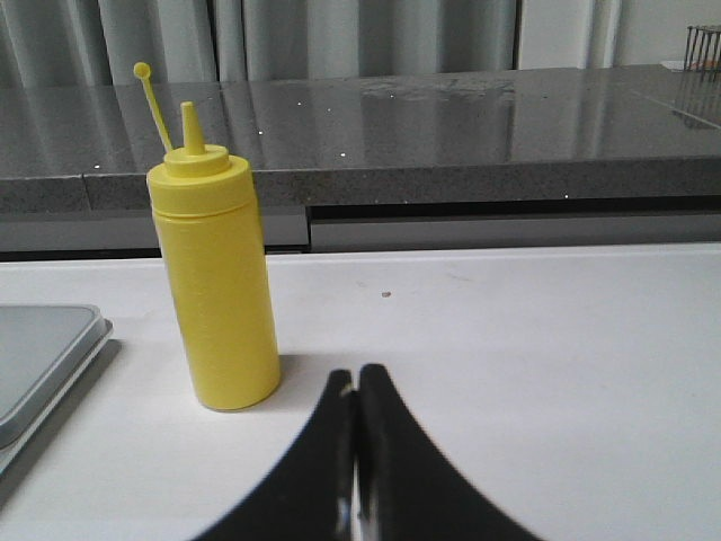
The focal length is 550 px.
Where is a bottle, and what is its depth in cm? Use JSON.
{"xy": [206, 216], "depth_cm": 31.9}
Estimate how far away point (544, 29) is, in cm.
105.8
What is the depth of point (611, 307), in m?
0.48
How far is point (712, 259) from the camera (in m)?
0.55
